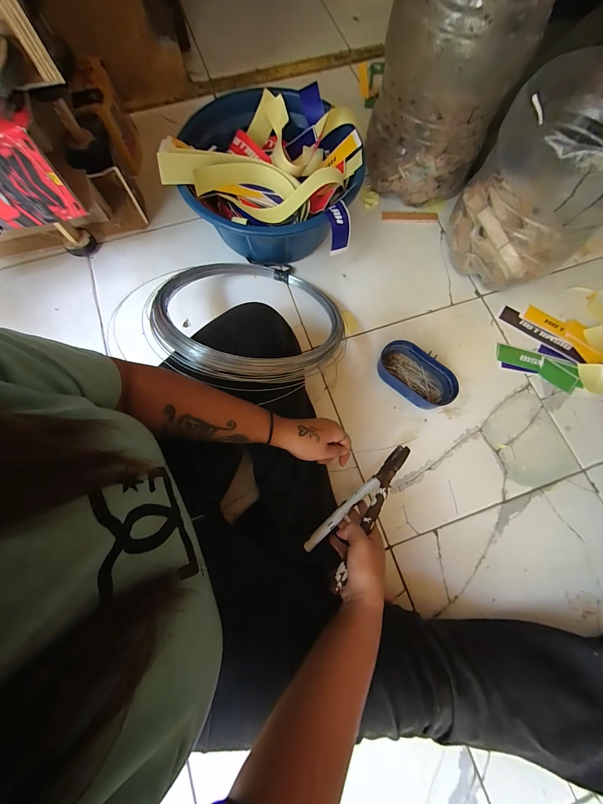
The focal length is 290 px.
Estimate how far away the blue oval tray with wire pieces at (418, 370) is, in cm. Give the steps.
Endpoints: (382, 349), (451, 402)
Physical span ~ 17.2 cm
Span in pixels = sqrt((451 - 382)**2 + (402 - 349)**2) = 87 px
Depth = focal length * physical span / span in pixels = 290 * 17.2 / 87 = 57.3 cm
